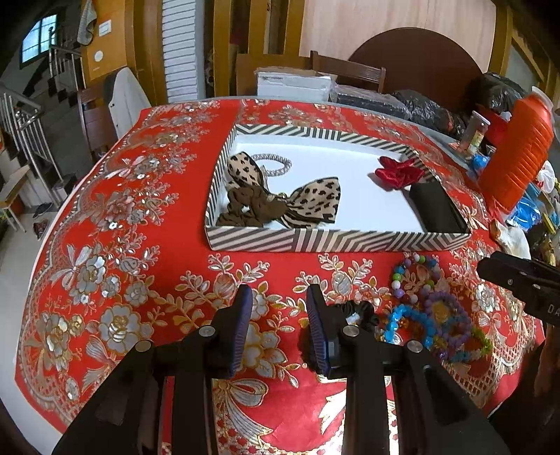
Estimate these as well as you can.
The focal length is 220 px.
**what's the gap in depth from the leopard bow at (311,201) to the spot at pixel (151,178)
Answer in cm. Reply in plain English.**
Behind the leopard bow at (311,201), at a greater camera distance, sits the spot at pixel (151,178), by 5.8 centimetres.

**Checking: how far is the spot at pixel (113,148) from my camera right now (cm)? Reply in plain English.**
The distance from the camera to the spot at pixel (113,148) is 35.3 centimetres.

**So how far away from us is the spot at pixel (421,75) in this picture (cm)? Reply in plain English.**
Along the camera's viewing axis, the spot at pixel (421,75) is 80.2 centimetres out.

